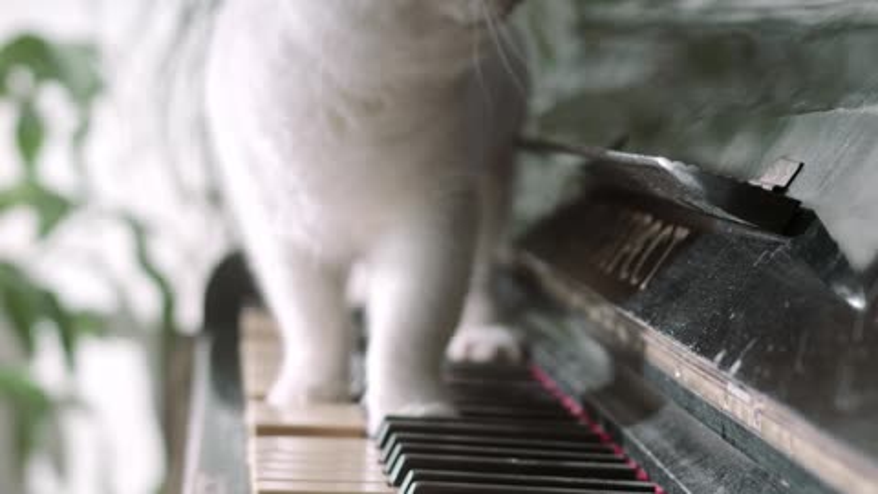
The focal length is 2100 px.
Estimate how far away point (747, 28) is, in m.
0.817
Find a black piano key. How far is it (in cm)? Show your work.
Position in the image: (509, 467)
Opposite edges: (394, 465), (635, 471)
Size in pixels = sqrt((635 - 394)^2 + (471 - 465)^2) = 241 px
Actual size ≈ 9.0 cm
Depth = focal length * actual size / size in pixels = 2100 * 9.0 / 241 = 78.4 cm
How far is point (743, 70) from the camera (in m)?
0.813
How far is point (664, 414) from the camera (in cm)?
79.7
